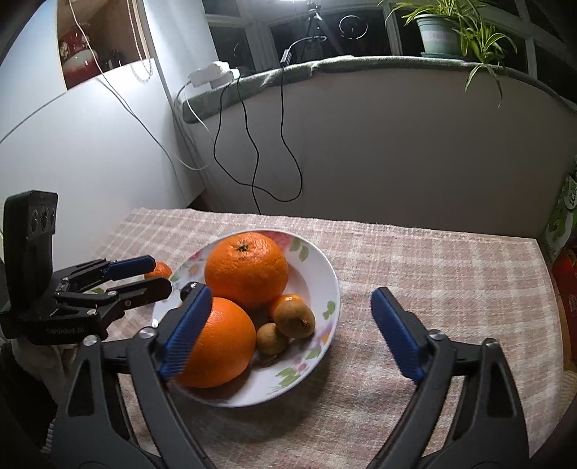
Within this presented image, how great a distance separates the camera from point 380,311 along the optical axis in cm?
9.5

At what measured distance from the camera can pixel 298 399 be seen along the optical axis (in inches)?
5.08

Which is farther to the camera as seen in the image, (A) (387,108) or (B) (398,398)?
(A) (387,108)

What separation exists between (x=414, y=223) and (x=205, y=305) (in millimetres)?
585

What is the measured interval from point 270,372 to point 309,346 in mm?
35

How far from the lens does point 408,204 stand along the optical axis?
0.51 meters

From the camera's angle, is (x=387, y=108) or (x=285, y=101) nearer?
(x=387, y=108)

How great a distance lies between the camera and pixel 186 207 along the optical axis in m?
0.69

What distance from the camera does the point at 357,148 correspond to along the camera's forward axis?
0.47 metres

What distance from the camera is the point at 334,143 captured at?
0.48 metres

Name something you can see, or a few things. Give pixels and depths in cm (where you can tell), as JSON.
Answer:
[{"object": "small orange fruit", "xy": [289, 298]}, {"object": "smaller brown fruit", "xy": [271, 338], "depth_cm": 14.8}, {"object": "brown kiwi-like fruit", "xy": [294, 316], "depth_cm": 14.4}, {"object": "plate", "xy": [325, 278], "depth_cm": 17.9}]

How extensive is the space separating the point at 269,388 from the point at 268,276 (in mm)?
85

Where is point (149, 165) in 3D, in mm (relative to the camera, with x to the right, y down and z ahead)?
(-412, -180, 538)

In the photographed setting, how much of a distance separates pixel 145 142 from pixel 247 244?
1.864ft

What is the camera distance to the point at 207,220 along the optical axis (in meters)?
0.35

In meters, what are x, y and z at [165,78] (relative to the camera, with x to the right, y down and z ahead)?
(-0.393, -0.469, 0.502)

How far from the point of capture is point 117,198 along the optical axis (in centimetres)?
45.5

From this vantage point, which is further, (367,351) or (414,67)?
(414,67)
